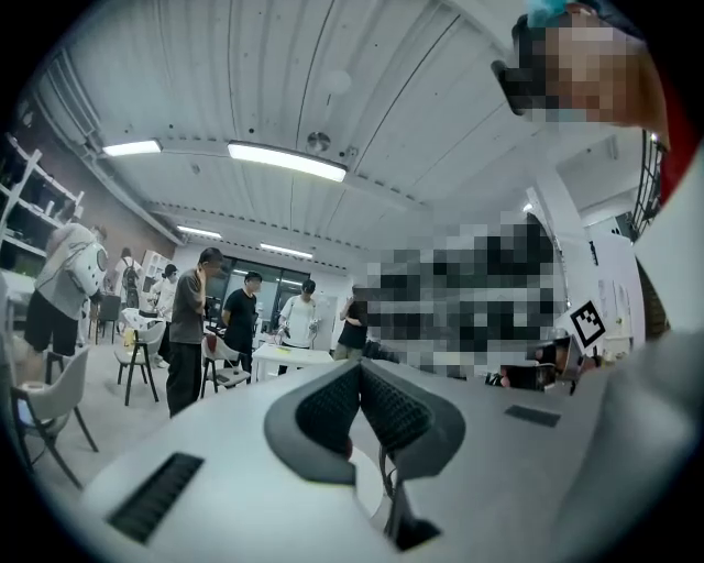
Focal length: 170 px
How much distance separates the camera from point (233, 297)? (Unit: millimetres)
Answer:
1718 millimetres.
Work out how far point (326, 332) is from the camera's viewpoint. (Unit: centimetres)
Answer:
471.0 centimetres.
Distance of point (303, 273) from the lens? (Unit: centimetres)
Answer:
504.9 centimetres.
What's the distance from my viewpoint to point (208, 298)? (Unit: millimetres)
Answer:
4125 millimetres.
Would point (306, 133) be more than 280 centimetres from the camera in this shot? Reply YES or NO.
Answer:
NO.
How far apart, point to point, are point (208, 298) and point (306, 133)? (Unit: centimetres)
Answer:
533.8 centimetres.
